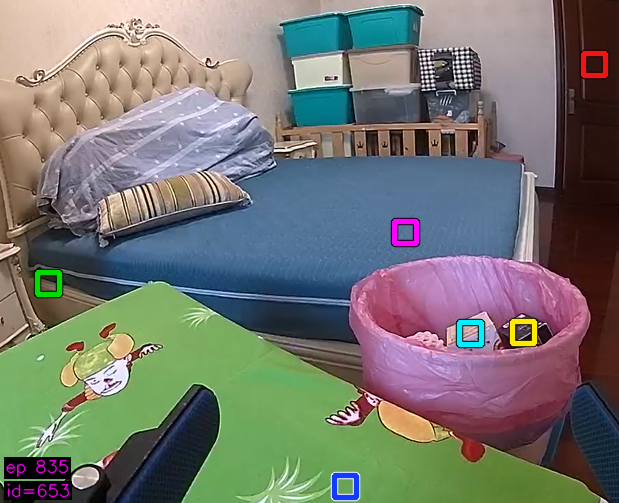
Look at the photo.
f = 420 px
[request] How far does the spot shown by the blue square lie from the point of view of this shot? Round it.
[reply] roughly 24 centimetres
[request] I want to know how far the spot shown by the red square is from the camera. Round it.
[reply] roughly 276 centimetres
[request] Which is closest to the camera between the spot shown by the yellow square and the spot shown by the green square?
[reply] the spot shown by the yellow square
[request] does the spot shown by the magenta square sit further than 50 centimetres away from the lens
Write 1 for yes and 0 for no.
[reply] 1
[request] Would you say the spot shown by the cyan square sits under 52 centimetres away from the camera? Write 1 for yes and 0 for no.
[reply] 1
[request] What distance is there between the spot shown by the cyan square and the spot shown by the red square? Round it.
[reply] roughly 370 centimetres
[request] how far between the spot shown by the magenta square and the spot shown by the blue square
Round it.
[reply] roughly 89 centimetres
